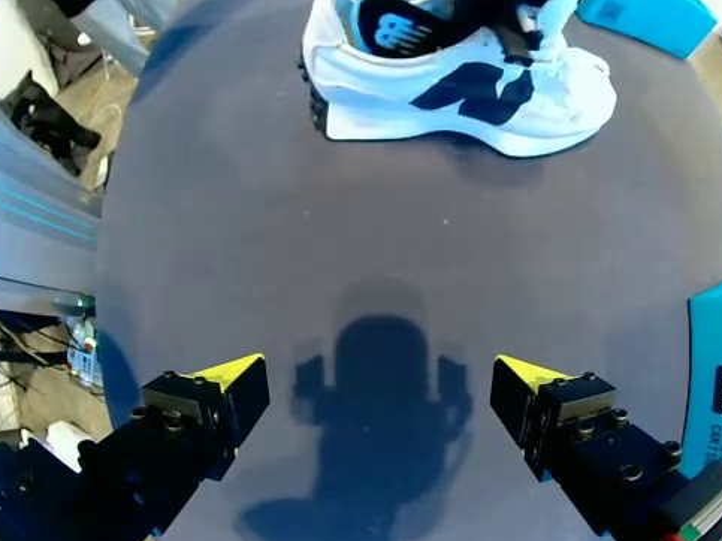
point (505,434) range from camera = 8.3 inches
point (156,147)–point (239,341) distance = 9.0 inches
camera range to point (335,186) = 9.7 inches
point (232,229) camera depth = 9.8 inches
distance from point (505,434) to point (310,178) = 10.4 inches
